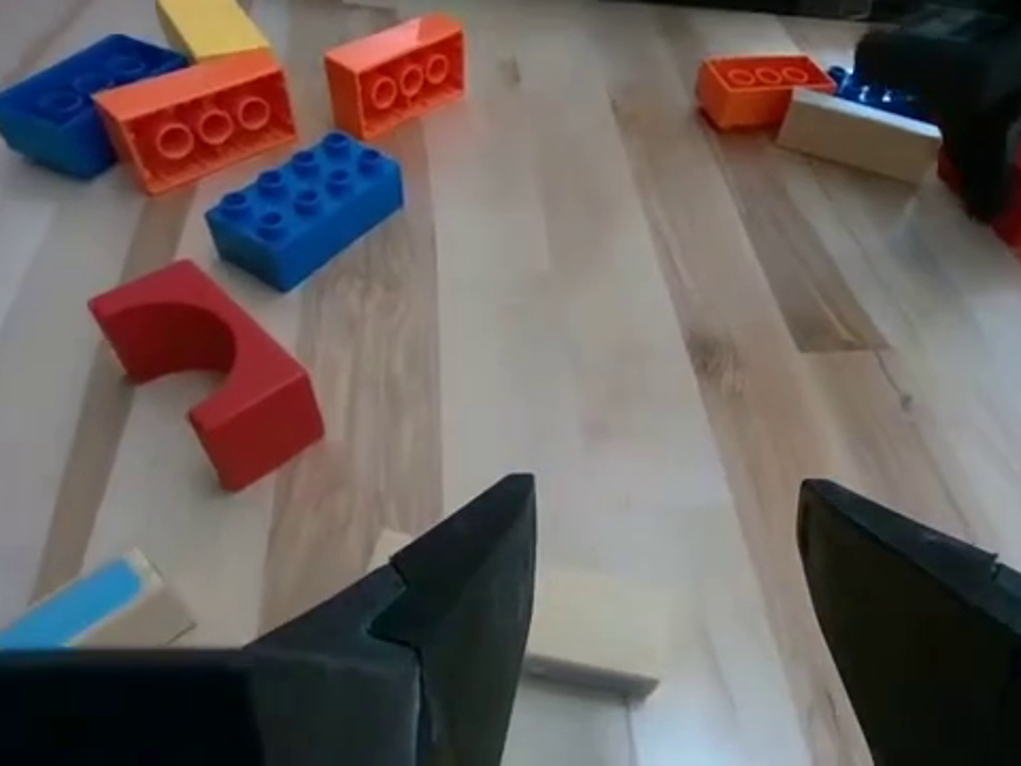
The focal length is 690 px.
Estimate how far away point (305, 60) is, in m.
0.334
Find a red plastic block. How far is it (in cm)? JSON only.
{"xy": [179, 328], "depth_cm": 20.0}
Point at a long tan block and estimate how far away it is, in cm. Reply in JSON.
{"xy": [841, 130], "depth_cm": 33.6}
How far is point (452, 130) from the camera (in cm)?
31.5
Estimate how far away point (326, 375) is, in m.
0.221
